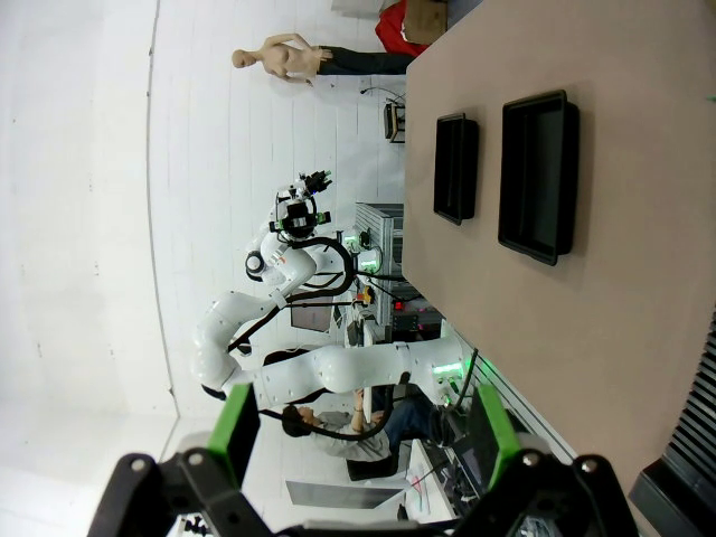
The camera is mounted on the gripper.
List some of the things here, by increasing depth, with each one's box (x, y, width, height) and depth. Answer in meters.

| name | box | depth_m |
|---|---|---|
| black plastic tray | [498, 91, 82, 174] | 0.452 |
| black plastic tray | [433, 114, 46, 111] | 0.687 |
| computer monitor | [285, 480, 119, 29] | 1.171 |
| red bag | [375, 0, 52, 57] | 2.840 |
| mannequin | [232, 34, 182, 52] | 2.894 |
| black office chair | [346, 433, 78, 48] | 3.082 |
| computer monitor | [291, 298, 41, 34] | 3.294 |

